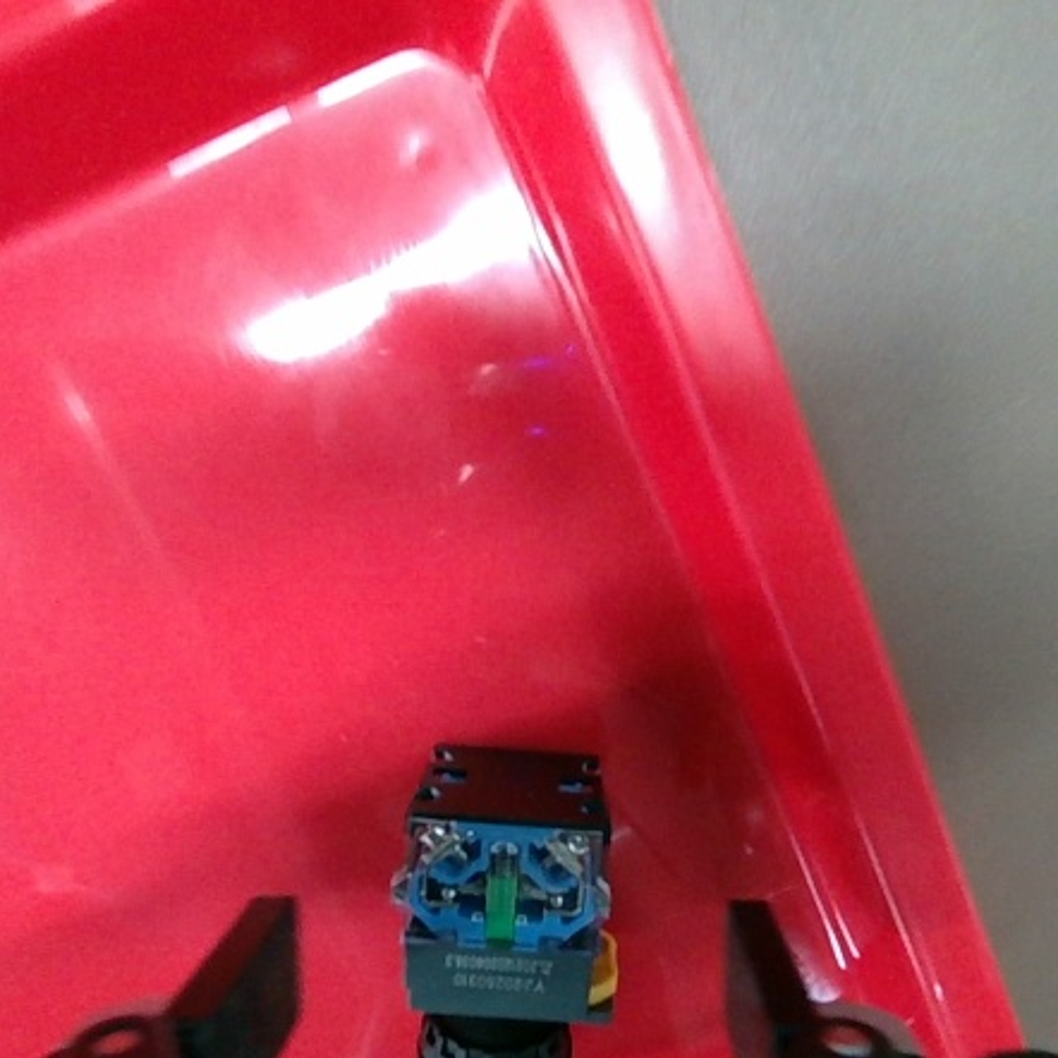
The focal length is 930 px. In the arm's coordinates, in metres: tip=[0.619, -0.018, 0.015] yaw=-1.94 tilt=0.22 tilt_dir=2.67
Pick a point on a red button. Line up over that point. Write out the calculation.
Red button: at (508, 901)
Going straight down, the gripper lands at: (511, 935)
Offset right in the image ≈ 0.000 m
Offset up in the image ≈ 0.009 m
Image right, in the arm's axes = (cos(yaw), sin(yaw)) = (cos(-1.94), sin(-1.94)) = (-0.361, -0.933)
Image up, in the arm's axes = (-sin(yaw), cos(yaw)) = (0.933, -0.361)
Move = offset right × image right + offset up × image up = 0.000 × (-0.361, -0.933) + 0.009 × (0.933, -0.361) = (0.008, -0.003) m
Target = tip + move = (0.619, -0.018) + (0.008, -0.003) = (0.627, -0.021) m
Distance to move = √(0.008² + (-0.003)²) = 0.009 m
Lined up already (within 0.02 m)? 0.009 < 0.02, so yes
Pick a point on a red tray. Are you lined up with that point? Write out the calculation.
Red tray: at (156, 479)
Going straight down, the gripper lands at: (511, 935)
Offset right in the image ≈ -0.062 m
Offset up in the image ≈ 0.078 m
Image right, in the arm's axes = (cos(yaw), sin(yaw)) = (cos(-1.94), sin(-1.94)) = (-0.361, -0.933)
Image up, in the arm's axes = (-sin(yaw), cos(yaw)) = (0.933, -0.361)
Move = offset right × image right + offset up × image up = -0.062 × (-0.361, -0.933) + 0.078 × (0.933, -0.361) = (0.095, 0.030) m
Target = tip + move = (0.619, -0.018) + (0.095, 0.030) = (0.714, 0.012) m
Distance to move = √(0.095² + 0.030²) = 0.100 m
Lined up (within 0.02 m)? 0.100 ≥ 0.02, so no
